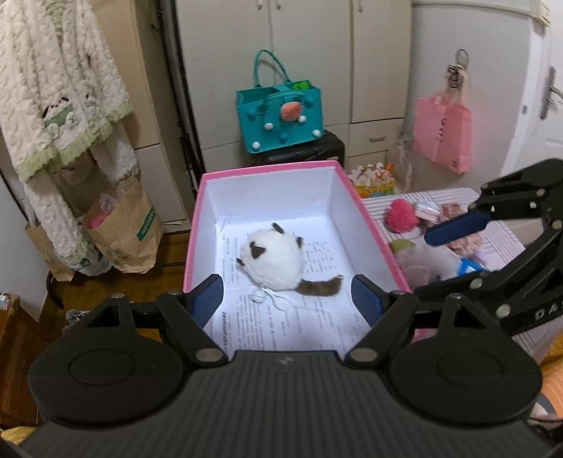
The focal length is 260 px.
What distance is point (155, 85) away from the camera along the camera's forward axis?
3.046 ft

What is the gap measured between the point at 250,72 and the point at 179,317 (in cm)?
100.2

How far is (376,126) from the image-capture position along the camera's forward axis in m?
1.22

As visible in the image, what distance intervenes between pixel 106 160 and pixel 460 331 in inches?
46.35

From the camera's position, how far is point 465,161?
851mm

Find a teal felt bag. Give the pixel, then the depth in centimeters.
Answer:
[282,116], 82.8 centimeters

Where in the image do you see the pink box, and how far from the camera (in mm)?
(267, 168), 382 mm

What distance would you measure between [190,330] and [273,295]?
0.27 meters

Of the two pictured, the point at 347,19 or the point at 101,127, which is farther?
the point at 347,19

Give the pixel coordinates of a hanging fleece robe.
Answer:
(59,88)

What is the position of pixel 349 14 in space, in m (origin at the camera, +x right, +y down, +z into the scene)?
(0.268, -0.835, 0.820)

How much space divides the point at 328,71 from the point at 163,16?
30.98 inches

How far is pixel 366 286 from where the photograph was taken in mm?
125

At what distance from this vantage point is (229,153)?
1.07m

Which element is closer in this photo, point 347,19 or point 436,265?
point 436,265

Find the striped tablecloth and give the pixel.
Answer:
(503, 240)

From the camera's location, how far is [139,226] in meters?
0.95

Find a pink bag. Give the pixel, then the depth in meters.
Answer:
(443, 133), 0.906 meters

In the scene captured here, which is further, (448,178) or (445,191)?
(448,178)

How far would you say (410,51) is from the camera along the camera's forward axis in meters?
0.99

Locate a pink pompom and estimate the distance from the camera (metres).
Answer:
(401, 215), 0.405 metres

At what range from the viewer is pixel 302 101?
2.732 feet

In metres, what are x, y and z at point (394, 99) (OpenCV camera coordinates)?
(0.552, -0.592, 1.145)
